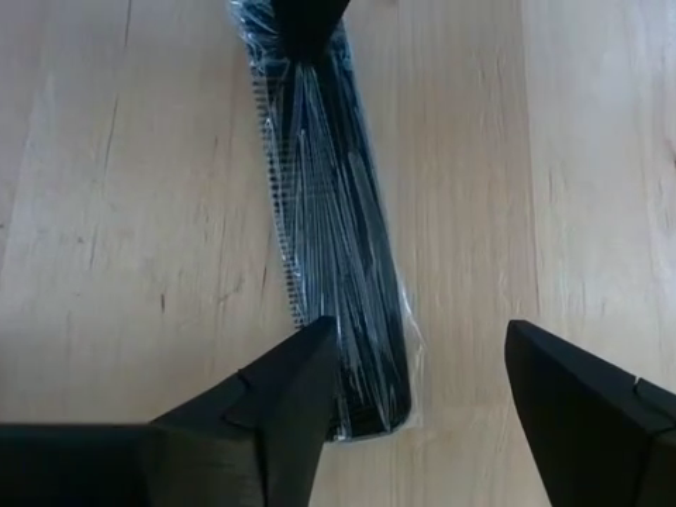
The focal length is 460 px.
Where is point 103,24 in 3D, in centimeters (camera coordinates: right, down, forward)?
(-6.1, -6.0, 12.4)

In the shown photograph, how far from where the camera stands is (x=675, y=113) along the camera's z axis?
6.46 inches

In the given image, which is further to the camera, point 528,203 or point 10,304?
point 528,203

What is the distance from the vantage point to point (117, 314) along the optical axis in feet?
0.36

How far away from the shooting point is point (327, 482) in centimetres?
11.2

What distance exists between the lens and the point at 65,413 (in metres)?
0.10

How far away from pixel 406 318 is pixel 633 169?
103 millimetres

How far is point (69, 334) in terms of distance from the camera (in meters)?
0.11

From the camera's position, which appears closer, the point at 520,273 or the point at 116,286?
the point at 116,286

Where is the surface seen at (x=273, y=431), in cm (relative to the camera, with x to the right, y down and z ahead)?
(-0.9, 2.4, 6.3)

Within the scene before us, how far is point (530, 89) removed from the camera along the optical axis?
0.494 ft

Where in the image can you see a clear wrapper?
[340,211]

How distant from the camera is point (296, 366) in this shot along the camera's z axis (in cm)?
7.8

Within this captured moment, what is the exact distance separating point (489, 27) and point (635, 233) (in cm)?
8.7

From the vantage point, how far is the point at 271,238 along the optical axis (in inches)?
4.79

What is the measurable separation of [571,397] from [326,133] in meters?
0.09

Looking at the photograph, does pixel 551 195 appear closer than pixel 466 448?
No

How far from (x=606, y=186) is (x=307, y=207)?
10.4 cm
